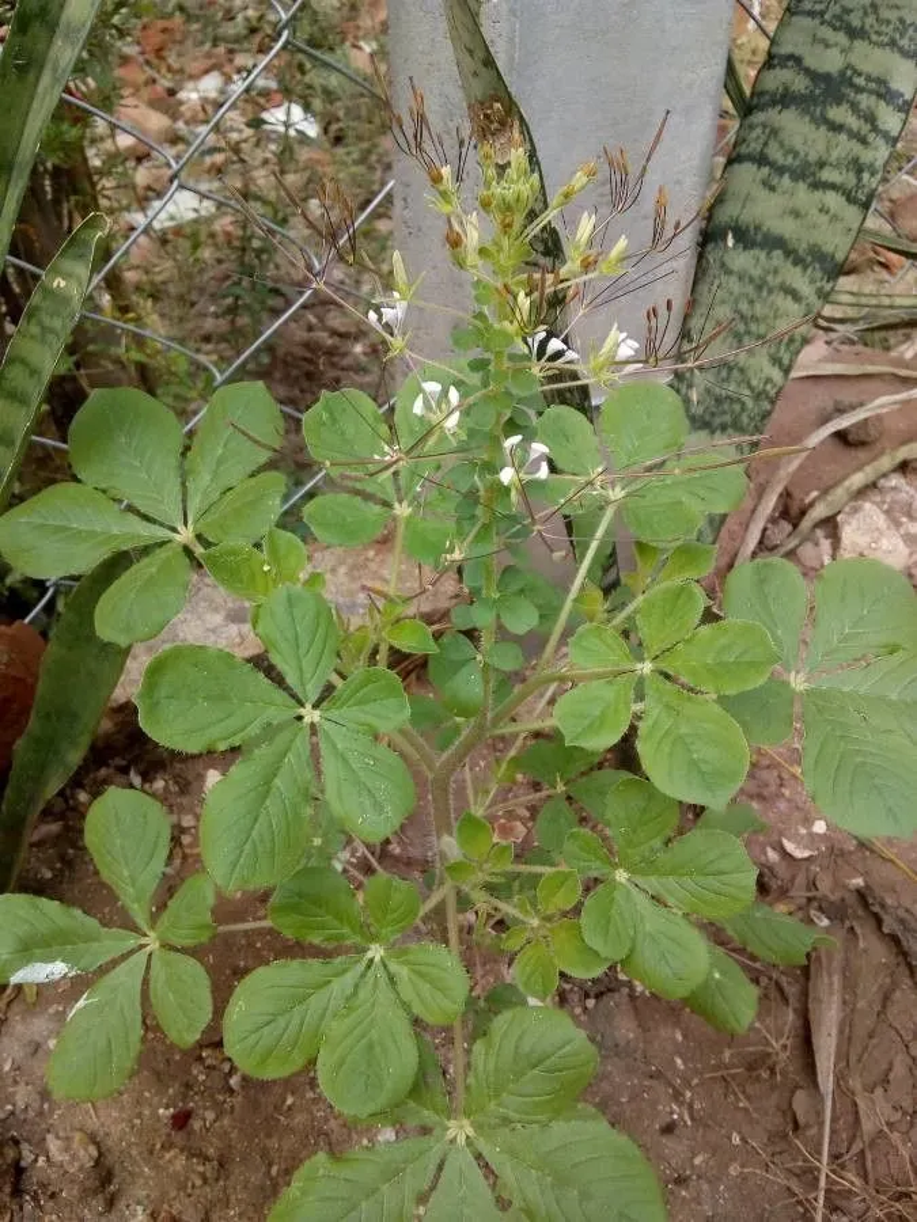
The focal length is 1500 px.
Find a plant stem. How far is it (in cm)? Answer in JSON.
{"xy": [578, 584], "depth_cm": 37.9}
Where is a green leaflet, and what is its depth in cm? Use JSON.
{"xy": [101, 1036], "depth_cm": 37.8}
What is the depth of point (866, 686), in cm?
39.8
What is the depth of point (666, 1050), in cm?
47.5
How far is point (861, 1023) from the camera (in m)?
0.482
